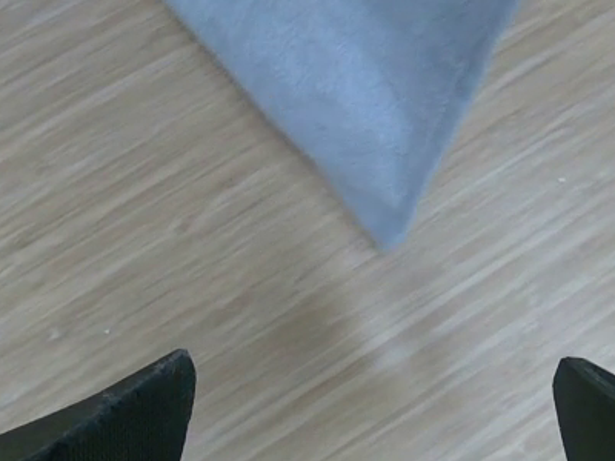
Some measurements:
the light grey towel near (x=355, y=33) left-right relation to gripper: Left.
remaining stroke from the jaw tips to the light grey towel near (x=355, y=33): 176mm.
